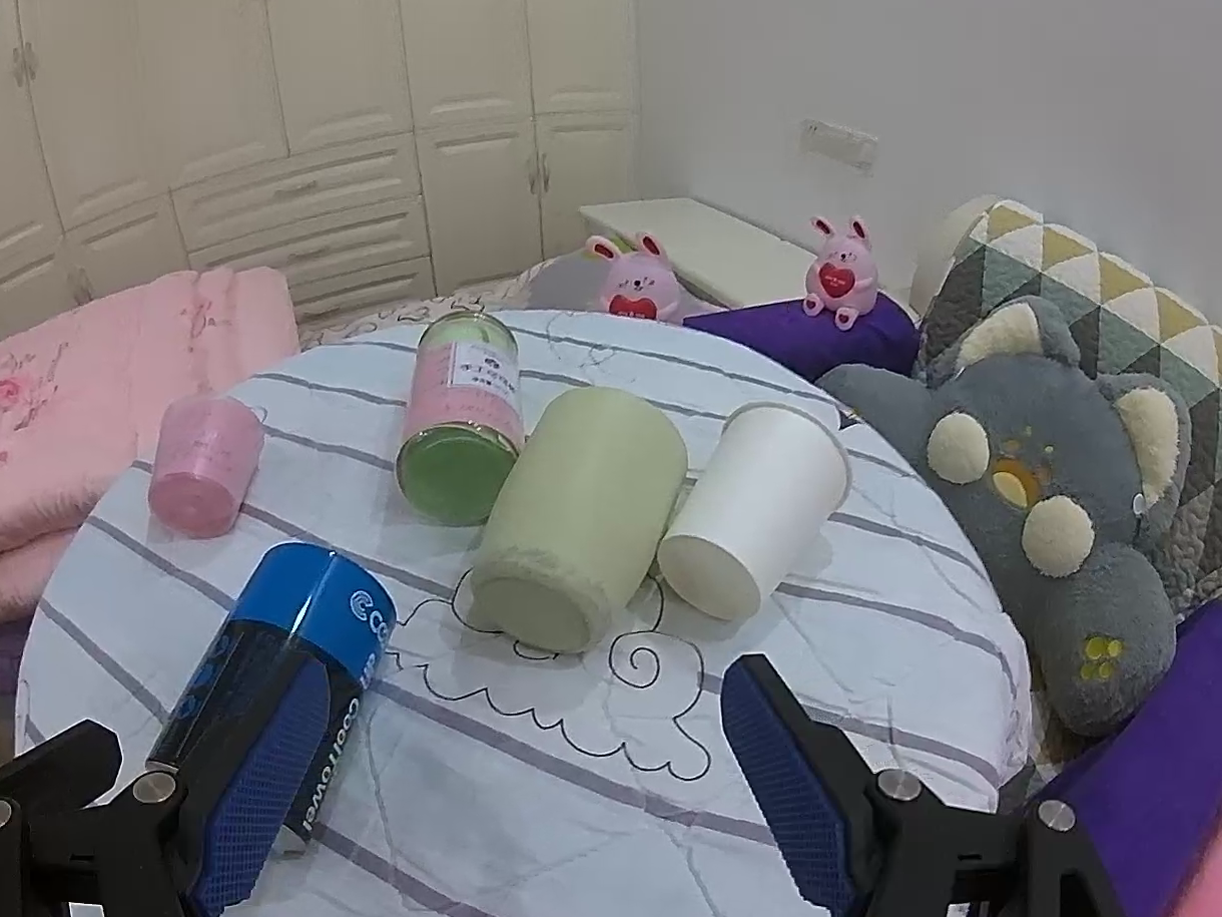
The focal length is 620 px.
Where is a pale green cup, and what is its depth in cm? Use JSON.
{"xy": [580, 518], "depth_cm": 24.0}
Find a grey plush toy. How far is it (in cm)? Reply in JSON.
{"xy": [1053, 478], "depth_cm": 52.0}
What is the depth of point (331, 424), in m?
0.412
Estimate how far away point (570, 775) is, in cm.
21.7
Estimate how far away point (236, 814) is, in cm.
7.4
